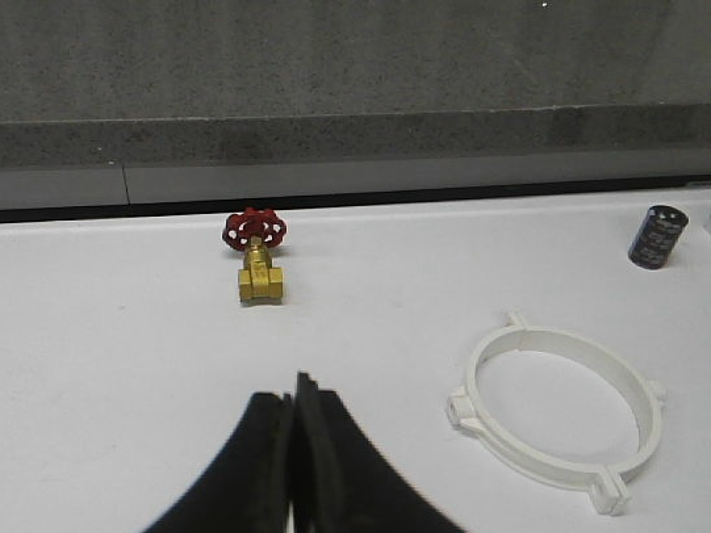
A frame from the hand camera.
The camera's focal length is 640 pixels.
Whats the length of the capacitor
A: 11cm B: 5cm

B: 5cm

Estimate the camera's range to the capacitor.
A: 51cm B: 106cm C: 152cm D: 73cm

A: 51cm

